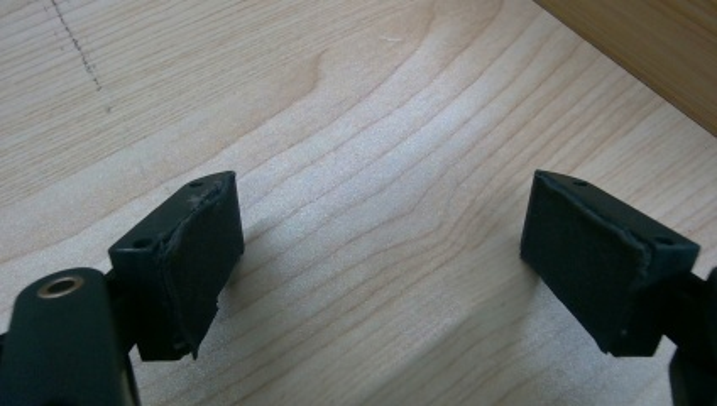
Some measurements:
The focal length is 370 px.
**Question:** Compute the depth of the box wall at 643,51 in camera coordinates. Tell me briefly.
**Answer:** Along the camera's viewing axis, the box wall at 643,51 is 12.1 cm out.

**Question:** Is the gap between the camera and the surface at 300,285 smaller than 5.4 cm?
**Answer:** no

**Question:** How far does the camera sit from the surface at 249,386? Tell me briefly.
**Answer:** The surface at 249,386 is at a depth of 8.6 cm.

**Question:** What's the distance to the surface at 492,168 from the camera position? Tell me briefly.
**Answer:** From the viewpoint of this photo, the surface at 492,168 is 11.2 cm away.

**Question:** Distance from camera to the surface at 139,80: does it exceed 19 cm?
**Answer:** no

